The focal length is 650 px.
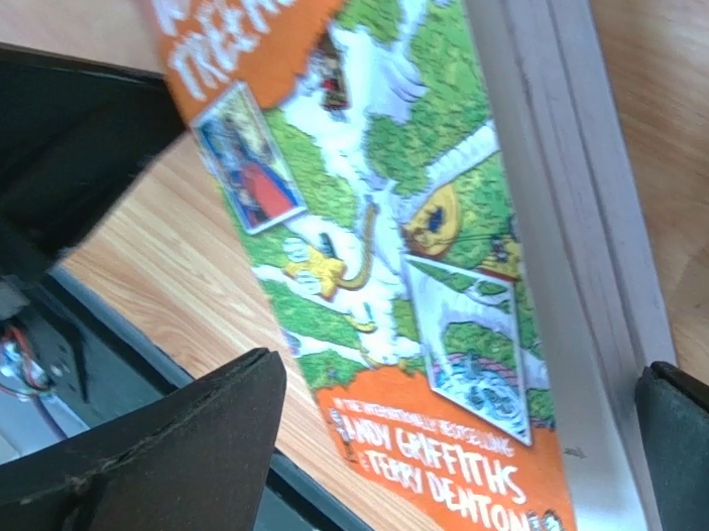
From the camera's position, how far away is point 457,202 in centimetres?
13.6

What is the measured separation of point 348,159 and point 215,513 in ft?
0.273

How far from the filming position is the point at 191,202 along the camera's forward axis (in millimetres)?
286

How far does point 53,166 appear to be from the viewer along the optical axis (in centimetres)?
20.9

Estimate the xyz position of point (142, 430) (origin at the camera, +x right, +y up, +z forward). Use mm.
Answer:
(-31, -25, 103)

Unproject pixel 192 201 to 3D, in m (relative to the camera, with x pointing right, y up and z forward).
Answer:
(-0.065, 0.026, 0.285)

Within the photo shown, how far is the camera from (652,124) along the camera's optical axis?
0.451 ft

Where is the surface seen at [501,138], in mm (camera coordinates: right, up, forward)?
(29, 24, 123)

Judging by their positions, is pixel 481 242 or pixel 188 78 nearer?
pixel 481 242

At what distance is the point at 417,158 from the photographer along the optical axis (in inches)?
5.54

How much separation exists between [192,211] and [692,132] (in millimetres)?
209

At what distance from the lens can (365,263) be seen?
16.8 cm

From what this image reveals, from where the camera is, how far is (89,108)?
0.698 ft

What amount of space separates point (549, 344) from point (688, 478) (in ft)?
0.129

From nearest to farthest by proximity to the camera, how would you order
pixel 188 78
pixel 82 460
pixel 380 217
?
1. pixel 82 460
2. pixel 380 217
3. pixel 188 78

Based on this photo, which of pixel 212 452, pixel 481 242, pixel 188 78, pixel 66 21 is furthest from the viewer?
pixel 66 21

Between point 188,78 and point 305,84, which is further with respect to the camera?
point 188,78

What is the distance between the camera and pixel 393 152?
0.475ft

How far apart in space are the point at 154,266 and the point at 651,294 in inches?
9.88

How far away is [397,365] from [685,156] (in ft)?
0.293

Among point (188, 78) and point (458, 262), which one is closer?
point (458, 262)

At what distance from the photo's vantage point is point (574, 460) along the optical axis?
0.142 metres

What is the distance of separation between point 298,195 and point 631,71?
0.090m
